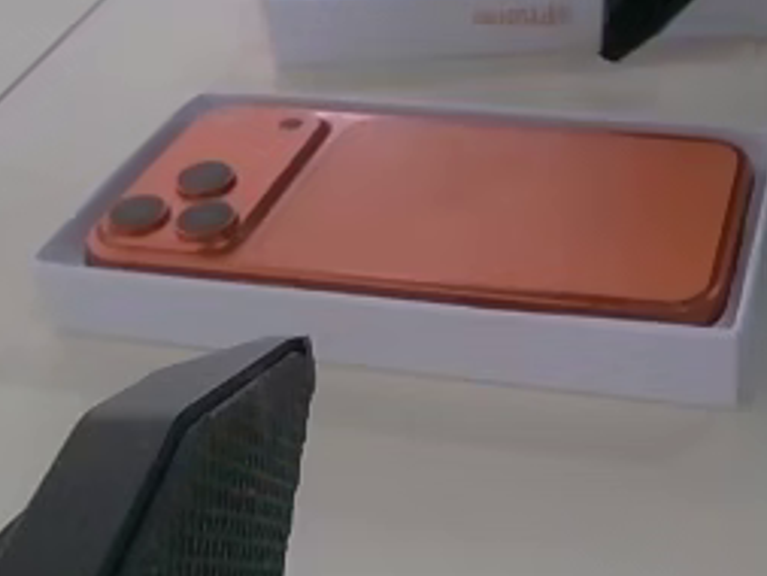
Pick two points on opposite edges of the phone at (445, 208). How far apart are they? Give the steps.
Real span ≈ 15.4 cm
Opposite edges: (133, 182), (743, 234)
Span in pixels = √((743 − 133)² + (234 − 182)²) = 612 px
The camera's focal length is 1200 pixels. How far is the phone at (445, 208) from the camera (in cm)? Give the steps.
Distance = focal length × real span ÷ span in pixels = 1200 × 15.4 ÷ 612 = 30.2 cm
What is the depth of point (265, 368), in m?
0.094
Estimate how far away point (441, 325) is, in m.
0.261
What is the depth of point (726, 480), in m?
0.241
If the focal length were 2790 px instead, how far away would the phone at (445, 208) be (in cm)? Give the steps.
Distance = focal length × real span ÷ span in pixels = 2790 × 15.4 ÷ 612 = 70.2 cm
